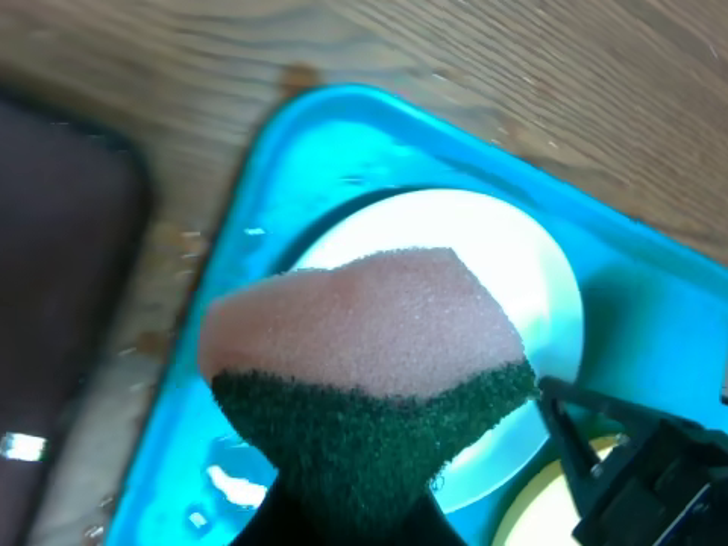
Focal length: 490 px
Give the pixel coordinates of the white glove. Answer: I'd need a view that shows the white glove, and this one doesn't.
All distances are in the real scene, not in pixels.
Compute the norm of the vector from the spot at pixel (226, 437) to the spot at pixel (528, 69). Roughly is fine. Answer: Roughly 10 in in a straight line.
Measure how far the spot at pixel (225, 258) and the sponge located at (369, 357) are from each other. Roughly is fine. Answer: About 7 in, straight-line.
